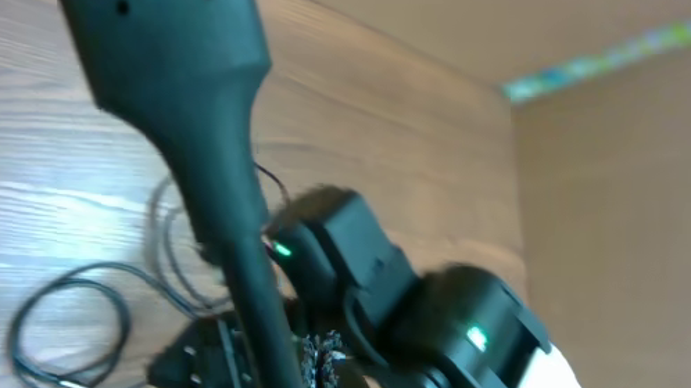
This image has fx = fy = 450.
Question: Where along the depth axis is point 36,164, counting from the camera (centimetres)? A rough figure will do.
Answer: 46 cm.

Question: Camera distance of point 24,58 (centimetres)? A rough figure will do.
Answer: 47 cm.

Question: How far from point 36,164 is point 151,347 (centimetres)? A rough figure will do.
Answer: 23 cm.

Question: At what distance from the camera does point 530,7 appear (centimetres)? A rough figure will do.
Answer: 80 cm.

